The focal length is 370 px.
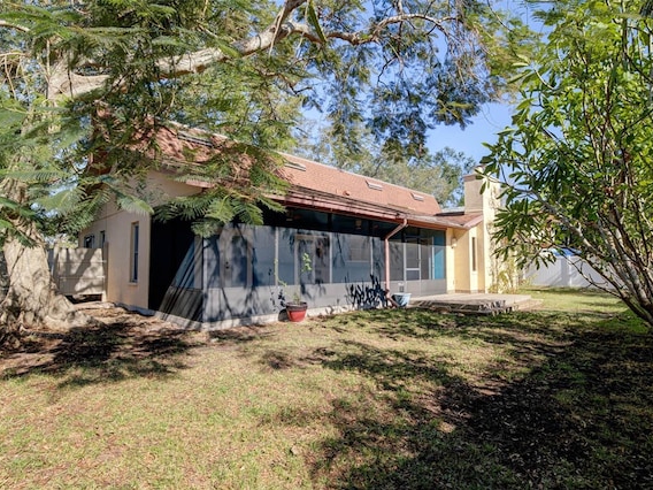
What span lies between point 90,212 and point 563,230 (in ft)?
17.5

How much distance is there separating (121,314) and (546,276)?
21773mm

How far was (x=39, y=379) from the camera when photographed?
5093 millimetres

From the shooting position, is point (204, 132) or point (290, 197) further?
point (290, 197)

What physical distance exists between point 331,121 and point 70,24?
820 centimetres

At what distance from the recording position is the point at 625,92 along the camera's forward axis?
325 cm

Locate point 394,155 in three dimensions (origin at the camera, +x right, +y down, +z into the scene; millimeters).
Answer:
(1913, -2490, 10363)

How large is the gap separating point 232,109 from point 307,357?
158 inches

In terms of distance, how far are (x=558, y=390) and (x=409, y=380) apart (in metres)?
1.77

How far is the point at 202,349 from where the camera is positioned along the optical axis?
6.75 m

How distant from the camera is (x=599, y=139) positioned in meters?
3.70

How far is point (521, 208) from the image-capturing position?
3537 mm

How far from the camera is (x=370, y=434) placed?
3446 mm

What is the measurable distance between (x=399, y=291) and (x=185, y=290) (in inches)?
288

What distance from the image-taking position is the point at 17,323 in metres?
7.39

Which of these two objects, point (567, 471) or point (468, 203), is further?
point (468, 203)

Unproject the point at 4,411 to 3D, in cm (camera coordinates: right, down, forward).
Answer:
(-353, 182, 403)

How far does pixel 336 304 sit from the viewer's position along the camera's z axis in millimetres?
11025

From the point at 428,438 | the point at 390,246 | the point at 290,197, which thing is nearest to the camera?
the point at 428,438

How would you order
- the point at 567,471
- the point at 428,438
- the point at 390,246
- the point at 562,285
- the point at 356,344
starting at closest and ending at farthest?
the point at 567,471
the point at 428,438
the point at 356,344
the point at 390,246
the point at 562,285

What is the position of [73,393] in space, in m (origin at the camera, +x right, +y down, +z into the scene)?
(-3.10, 1.82, 4.51)

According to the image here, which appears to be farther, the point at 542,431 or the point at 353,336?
the point at 353,336

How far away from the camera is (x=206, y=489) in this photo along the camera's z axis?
264 cm
